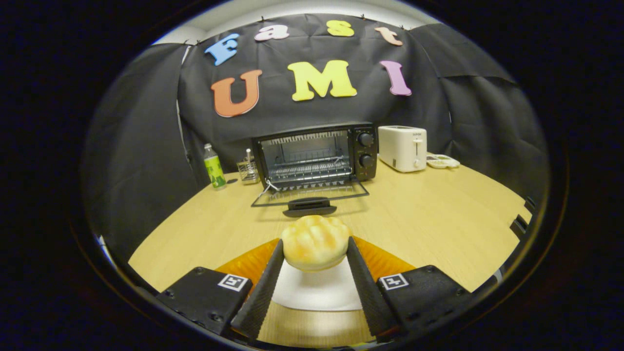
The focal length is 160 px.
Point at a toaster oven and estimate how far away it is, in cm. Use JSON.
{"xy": [315, 161], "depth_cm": 60.8}
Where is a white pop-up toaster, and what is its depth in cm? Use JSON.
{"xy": [401, 139], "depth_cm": 42.7}
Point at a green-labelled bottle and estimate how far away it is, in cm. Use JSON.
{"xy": [211, 157], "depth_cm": 50.7}
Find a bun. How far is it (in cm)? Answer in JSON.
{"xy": [315, 238], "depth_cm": 13.0}
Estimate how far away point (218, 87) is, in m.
0.632
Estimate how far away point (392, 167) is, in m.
0.552
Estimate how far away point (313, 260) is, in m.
0.117
